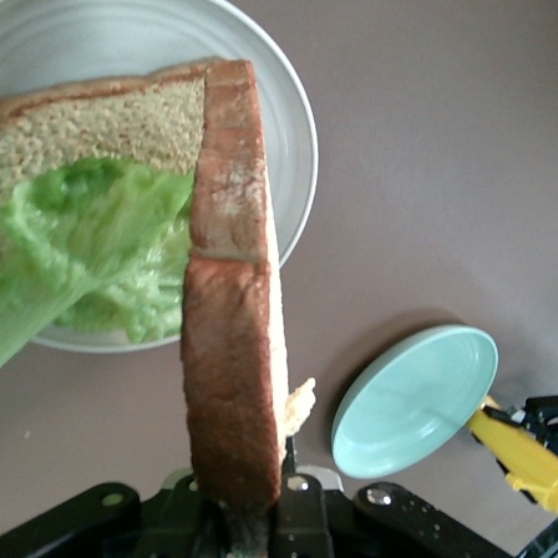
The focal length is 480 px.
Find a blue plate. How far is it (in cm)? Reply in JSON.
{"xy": [422, 390], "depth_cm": 51.4}
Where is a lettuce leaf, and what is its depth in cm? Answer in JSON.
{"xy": [84, 222], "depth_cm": 22.8}
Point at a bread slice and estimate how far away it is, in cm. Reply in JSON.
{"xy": [145, 118], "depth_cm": 22.7}
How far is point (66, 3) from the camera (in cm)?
19.6
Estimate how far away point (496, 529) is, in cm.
96.9
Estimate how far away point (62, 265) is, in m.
0.22
